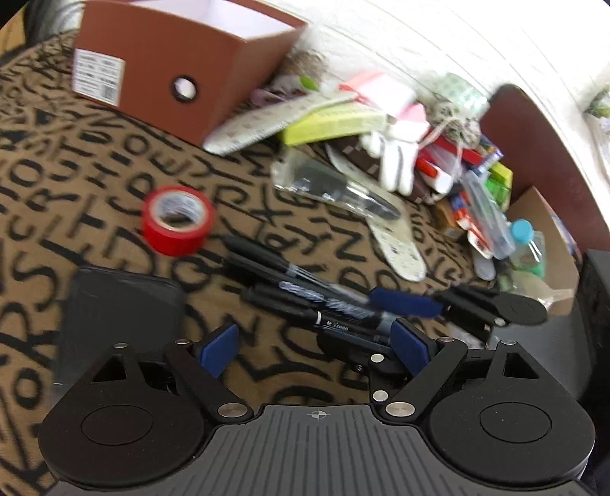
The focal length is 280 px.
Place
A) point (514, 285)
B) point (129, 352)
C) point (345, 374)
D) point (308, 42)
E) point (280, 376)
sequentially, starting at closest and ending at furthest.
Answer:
1. point (129, 352)
2. point (280, 376)
3. point (345, 374)
4. point (514, 285)
5. point (308, 42)

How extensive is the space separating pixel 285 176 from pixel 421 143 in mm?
199

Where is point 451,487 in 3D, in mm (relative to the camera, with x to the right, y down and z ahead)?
(25, 41, 35)

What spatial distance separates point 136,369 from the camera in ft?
0.237

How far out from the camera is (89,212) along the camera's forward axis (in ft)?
0.477

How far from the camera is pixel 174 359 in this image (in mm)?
79

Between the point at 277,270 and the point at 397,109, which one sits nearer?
the point at 277,270

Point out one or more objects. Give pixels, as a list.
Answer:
- letter-printed brown cloth [57,183]

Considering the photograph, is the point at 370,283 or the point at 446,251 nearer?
the point at 370,283

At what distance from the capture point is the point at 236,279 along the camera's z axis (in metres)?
0.178

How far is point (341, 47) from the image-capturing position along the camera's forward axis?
38.4 centimetres

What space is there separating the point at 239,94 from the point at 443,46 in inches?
14.39

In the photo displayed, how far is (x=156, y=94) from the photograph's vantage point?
189mm

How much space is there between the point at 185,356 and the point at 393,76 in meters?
0.509

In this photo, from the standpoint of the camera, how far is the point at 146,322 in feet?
0.432

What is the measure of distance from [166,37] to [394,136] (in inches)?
10.79

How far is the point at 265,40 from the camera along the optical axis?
0.191 metres

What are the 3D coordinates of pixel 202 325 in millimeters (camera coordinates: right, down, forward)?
(-66, 38, 153)
